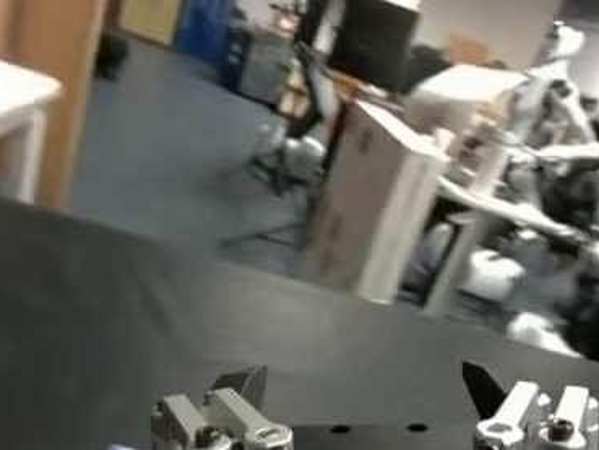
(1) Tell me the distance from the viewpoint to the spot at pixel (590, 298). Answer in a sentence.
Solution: The camera is separated from the spot at pixel (590, 298) by 2.13 meters.
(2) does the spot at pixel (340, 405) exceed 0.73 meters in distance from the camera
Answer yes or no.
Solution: No.
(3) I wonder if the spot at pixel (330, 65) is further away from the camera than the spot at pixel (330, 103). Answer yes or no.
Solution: No.
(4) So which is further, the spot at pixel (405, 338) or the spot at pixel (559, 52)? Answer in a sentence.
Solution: In terms of distance to the camera, between the spot at pixel (405, 338) and the spot at pixel (559, 52) the larger belongs to the spot at pixel (559, 52).
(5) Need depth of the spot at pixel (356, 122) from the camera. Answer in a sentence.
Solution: Judging by eye, the spot at pixel (356, 122) is 1.84 meters from the camera.
